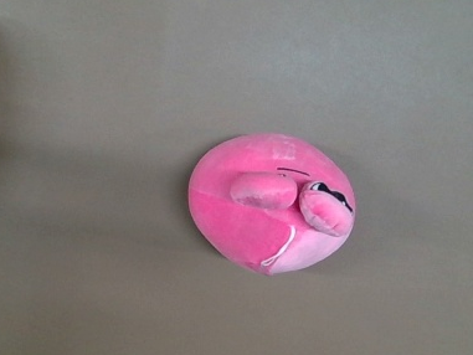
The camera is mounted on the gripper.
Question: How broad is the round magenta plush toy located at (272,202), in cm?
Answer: 16.8 centimetres.

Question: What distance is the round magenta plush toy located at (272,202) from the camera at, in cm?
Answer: 42.7 centimetres.

